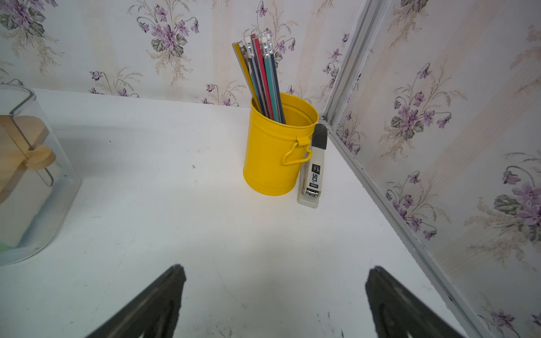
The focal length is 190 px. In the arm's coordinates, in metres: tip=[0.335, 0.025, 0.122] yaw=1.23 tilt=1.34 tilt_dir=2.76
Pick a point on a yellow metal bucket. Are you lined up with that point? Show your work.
Yellow metal bucket: pixel (275, 152)
Going straight down, the gripper lands at: (248, 336)
Offset right in the picture ≈ 0.011 m
Offset up in the picture ≈ 0.162 m
Picture right, in the arm's axes = (cos(yaw), sin(yaw)) = (cos(1.23), sin(1.23)) = (0.334, 0.942)
Picture up, in the arm's axes = (-sin(yaw), cos(yaw)) = (-0.942, 0.334)
Move = offset right × picture right + offset up × picture up = 0.011 × (0.334, 0.942) + 0.162 × (-0.942, 0.334) = (-0.149, 0.064) m
Target = tip + move = (0.335, 0.025) + (-0.149, 0.064) = (0.186, 0.089) m
Distance to move = √((-0.149)² + 0.064²) = 0.162 m
Lined up (within 0.02 m)? 0.162 ≥ 0.02, so no
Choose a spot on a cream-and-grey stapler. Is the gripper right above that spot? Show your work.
Cream-and-grey stapler: pixel (311, 175)
Going straight down, the gripper lands at: (248, 336)
Offset right in the picture ≈ 0.076 m
Offset up in the picture ≈ 0.179 m
Picture right, in the arm's axes = (cos(yaw), sin(yaw)) = (cos(1.23), sin(1.23)) = (0.334, 0.942)
Picture up, in the arm's axes = (-sin(yaw), cos(yaw)) = (-0.942, 0.334)
Move = offset right × picture right + offset up × picture up = 0.076 × (0.334, 0.942) + 0.179 × (-0.942, 0.334) = (-0.143, 0.131) m
Target = tip + move = (0.335, 0.025) + (-0.143, 0.131) = (0.192, 0.156) m
Distance to move = √((-0.143)² + 0.131²) = 0.194 m
Lined up (within 0.02 m)? 0.194 ≥ 0.02, so no
